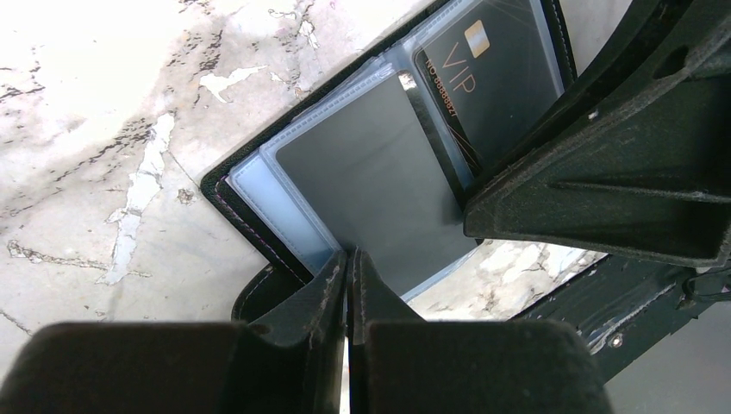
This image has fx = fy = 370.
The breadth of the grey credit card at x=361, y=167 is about 0.05 m.
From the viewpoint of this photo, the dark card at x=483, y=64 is 0.14 m away.
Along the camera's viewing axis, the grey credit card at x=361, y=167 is 0.14 m out.
